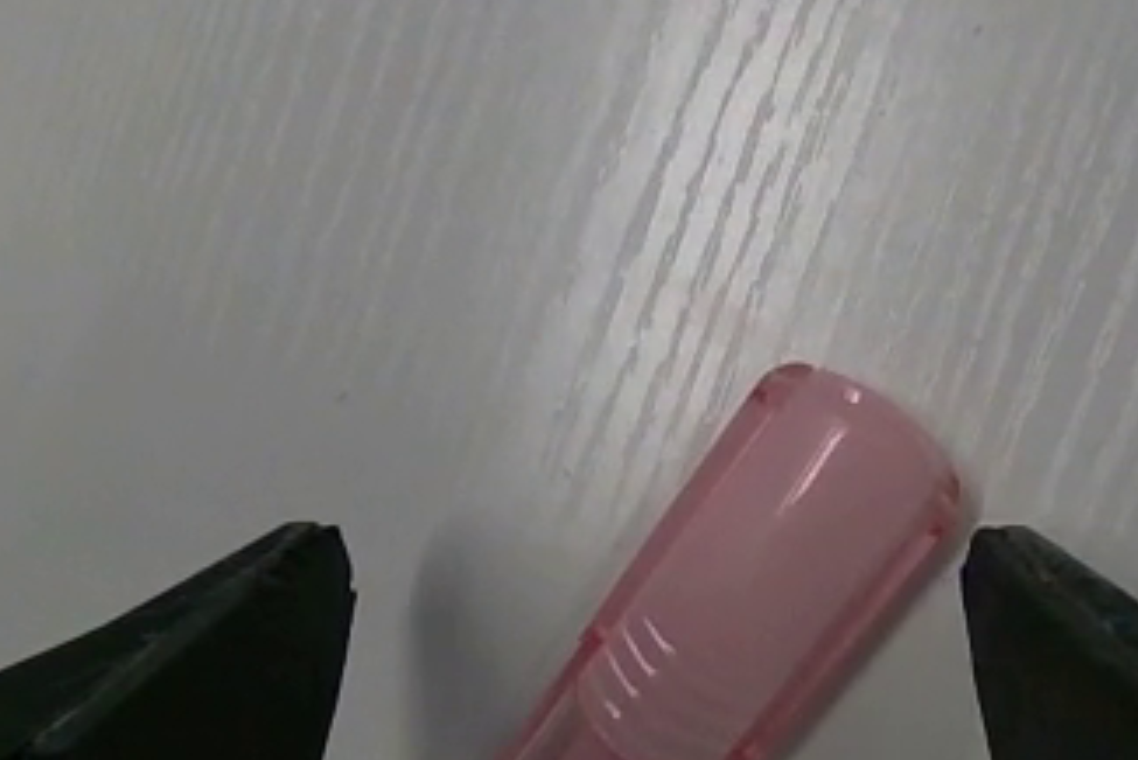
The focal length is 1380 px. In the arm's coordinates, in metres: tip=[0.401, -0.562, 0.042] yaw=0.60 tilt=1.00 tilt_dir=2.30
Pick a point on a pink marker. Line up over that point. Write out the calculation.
Pink marker: at (817, 513)
Spot straight below the gripper: (660, 550)
Gap right in the image ≈ 0.017 m
Gap up in the image ≈ 0.004 m
Image right, in the arm's axes = (cos(yaw), sin(yaw)) = (cos(0.60), sin(0.60)) = (0.825, 0.565)
Image up, in the arm's axes = (-sin(yaw), cos(yaw)) = (-0.565, 0.825)
Move = gap right × image right + gap up × image up = 0.017 × (0.825, 0.565) + 0.004 × (-0.565, 0.825) = (0.012, 0.013) m
New position = tip + move = (0.401, -0.562) + (0.012, 0.013) = (0.413, -0.549) m
Length of the move = √(0.012² + 0.013²) = 0.018 m
Already lined up (within 0.02 m)? 0.018 < 0.02, so yes
